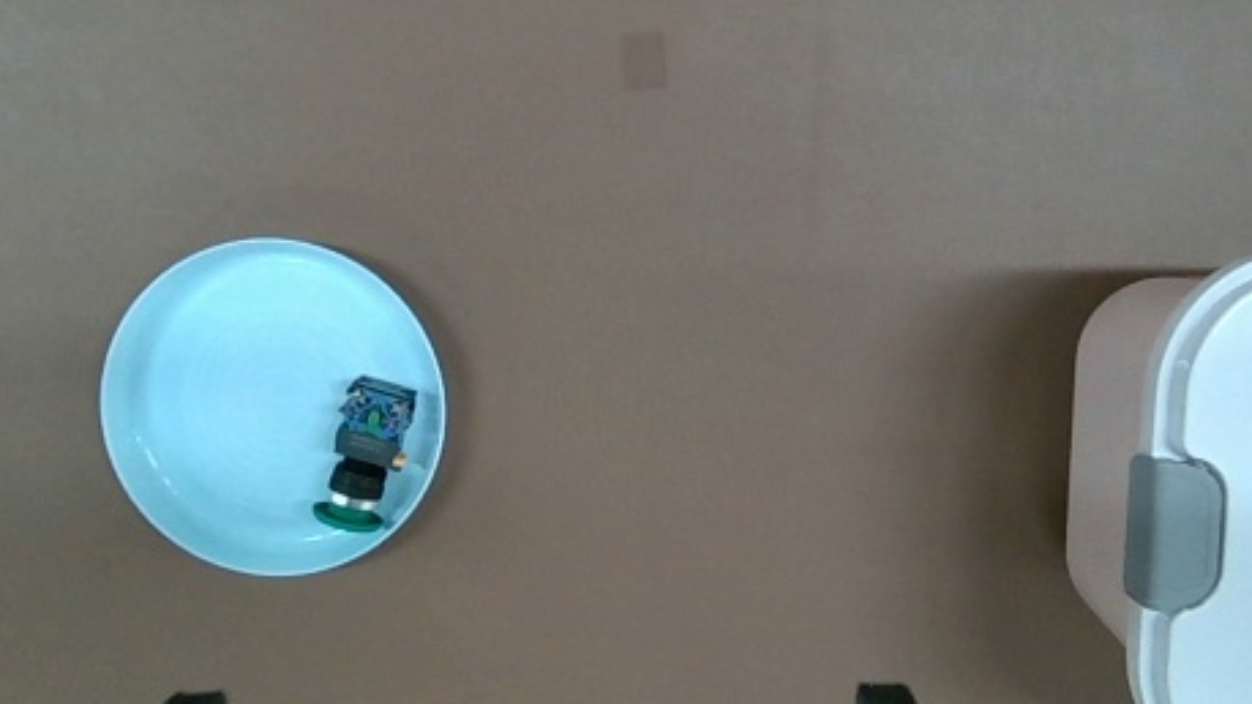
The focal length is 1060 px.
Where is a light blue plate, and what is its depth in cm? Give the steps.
Pixel: (235, 356)
Endpoints: (102, 406), (443, 406)
Size in the image = 443 − 102 = 341 px
Real size ≈ 18.1 cm
Distance = focal length × real size ÷ size in the image = 1060 × 18.1 ÷ 341 = 56.3 cm
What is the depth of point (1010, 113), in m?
0.568
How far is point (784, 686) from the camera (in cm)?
60.1
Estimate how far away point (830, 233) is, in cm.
57.4
